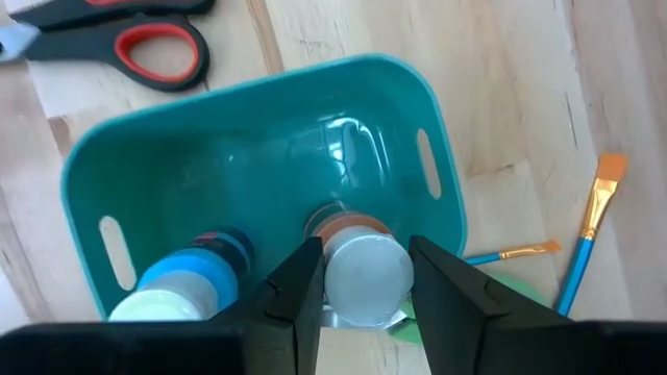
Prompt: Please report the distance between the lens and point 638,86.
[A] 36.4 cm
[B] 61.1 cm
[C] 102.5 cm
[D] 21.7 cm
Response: D

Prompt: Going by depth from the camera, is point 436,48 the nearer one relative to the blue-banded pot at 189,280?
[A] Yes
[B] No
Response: B

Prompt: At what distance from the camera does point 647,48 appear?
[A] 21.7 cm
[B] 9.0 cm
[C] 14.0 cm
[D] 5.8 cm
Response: A

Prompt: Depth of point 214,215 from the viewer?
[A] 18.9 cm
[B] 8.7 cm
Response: A

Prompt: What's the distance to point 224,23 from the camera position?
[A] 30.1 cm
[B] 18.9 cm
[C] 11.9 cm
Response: B

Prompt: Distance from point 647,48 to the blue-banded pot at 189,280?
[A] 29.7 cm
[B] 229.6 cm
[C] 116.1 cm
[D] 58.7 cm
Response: A

